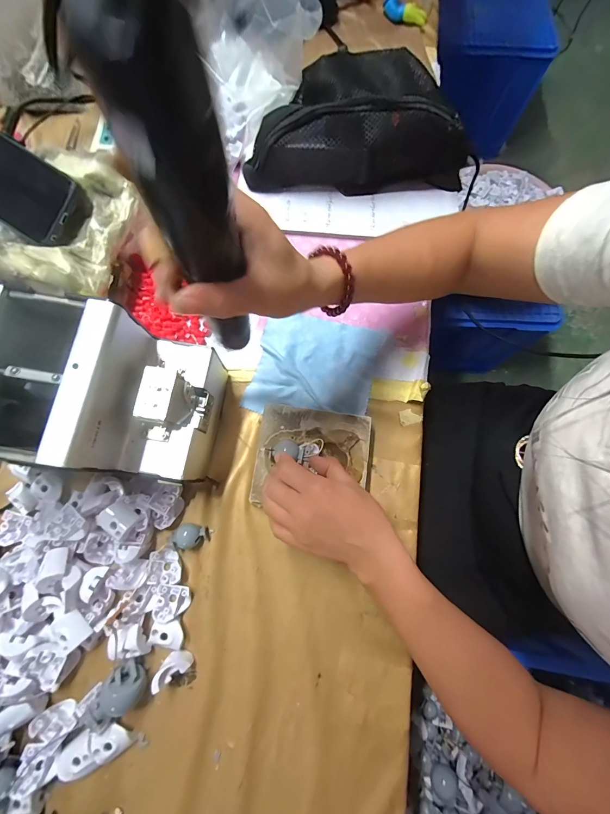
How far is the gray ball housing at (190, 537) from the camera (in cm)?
33.2
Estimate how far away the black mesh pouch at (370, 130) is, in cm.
39.2
